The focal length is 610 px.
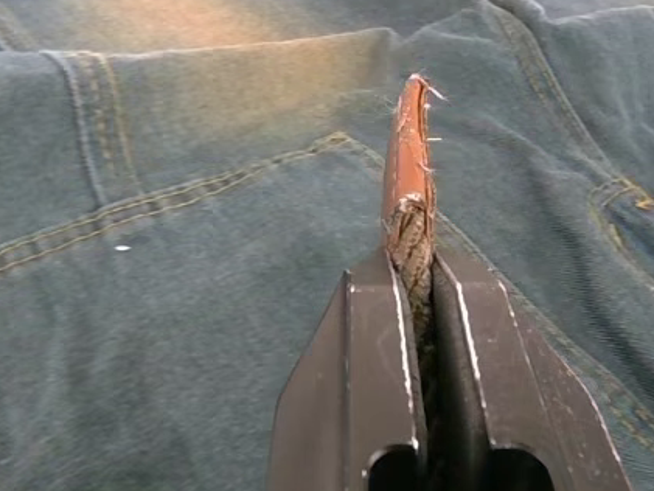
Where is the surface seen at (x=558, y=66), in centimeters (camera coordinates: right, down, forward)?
(10.4, -8.1, 26.8)

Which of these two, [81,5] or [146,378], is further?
[81,5]

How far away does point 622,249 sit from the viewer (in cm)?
20.7

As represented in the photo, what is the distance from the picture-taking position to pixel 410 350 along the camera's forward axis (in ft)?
0.226

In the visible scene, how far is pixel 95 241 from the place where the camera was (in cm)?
19.3

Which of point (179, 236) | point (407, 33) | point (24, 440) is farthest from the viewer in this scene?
point (407, 33)

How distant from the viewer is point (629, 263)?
20.2cm

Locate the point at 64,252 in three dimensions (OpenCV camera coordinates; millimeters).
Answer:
(-79, 2, 190)

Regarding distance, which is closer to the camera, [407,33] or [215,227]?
[215,227]

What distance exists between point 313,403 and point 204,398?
0.332 ft

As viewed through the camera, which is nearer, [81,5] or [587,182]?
[587,182]

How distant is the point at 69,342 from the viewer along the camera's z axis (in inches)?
6.67

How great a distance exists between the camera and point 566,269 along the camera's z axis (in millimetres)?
200

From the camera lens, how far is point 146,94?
23.0 cm

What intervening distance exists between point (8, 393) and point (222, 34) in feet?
0.680

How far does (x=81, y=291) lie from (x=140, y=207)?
0.118ft

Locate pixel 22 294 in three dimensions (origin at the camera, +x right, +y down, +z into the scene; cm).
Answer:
(-8.6, 1.4, 17.9)

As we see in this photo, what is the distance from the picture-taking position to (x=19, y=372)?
16.2cm

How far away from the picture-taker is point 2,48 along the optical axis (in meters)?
0.287

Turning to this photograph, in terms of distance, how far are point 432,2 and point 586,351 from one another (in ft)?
0.643

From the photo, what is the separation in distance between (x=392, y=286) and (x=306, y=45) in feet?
0.706

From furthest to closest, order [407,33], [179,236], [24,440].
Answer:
[407,33], [179,236], [24,440]

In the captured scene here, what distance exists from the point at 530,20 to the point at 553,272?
14.4 cm
